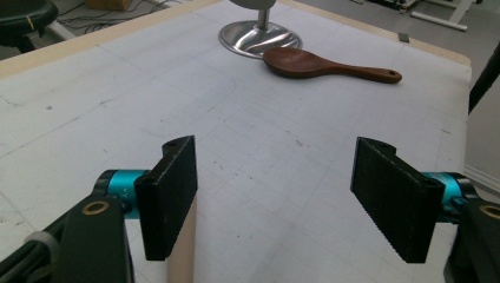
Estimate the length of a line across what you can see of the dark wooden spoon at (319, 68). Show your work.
Physical size: about 20.9 cm
Endpoints: (263, 57), (396, 83)
Size in pixels = sqrt((396 - 263)^2 + (83 - 57)^2) = 136 px
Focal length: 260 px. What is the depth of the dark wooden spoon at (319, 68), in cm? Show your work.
Depth = focal length * physical size / size in pixels = 260 * 20.9 / 136 = 40.0 cm
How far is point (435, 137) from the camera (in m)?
0.316
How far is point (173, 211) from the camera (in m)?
0.081
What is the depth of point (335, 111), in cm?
33.2
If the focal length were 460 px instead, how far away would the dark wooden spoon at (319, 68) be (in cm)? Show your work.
Depth = focal length * physical size / size in pixels = 460 * 20.9 / 136 = 70.7 cm
